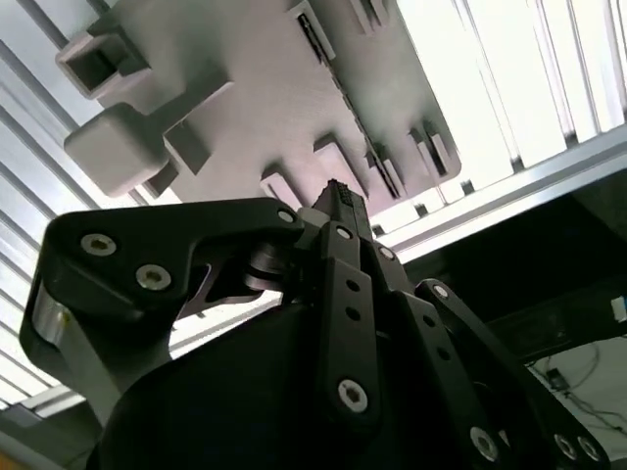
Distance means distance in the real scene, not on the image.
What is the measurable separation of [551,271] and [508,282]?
0.10m

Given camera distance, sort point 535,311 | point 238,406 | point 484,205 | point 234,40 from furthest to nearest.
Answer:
point 535,311 > point 484,205 > point 234,40 > point 238,406

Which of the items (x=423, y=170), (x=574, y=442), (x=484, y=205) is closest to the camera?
(x=574, y=442)

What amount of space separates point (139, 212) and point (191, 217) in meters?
0.01

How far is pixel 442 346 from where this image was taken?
89 mm

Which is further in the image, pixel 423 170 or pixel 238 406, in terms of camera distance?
pixel 423 170

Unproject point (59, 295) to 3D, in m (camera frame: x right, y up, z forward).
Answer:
(-0.048, -0.012, 0.073)

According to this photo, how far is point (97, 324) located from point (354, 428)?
50 millimetres

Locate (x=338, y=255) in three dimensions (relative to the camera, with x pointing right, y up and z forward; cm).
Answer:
(0.7, -0.7, 11.0)

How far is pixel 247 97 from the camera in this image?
10.58 inches

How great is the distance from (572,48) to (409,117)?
111 millimetres

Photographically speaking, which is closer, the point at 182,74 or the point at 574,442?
the point at 574,442

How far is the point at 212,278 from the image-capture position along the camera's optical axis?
10.3cm

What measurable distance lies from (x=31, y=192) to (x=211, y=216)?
30.8cm

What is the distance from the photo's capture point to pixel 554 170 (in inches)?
11.62

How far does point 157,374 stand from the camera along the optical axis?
0.205 feet

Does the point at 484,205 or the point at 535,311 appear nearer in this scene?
the point at 484,205

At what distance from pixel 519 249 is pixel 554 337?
0.26m

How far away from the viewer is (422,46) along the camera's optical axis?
9.94 inches

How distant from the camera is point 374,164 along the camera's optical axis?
270 mm

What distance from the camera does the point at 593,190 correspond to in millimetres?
1109

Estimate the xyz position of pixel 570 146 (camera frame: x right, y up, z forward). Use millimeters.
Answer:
(193, 64, 287)

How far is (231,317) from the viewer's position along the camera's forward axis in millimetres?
392
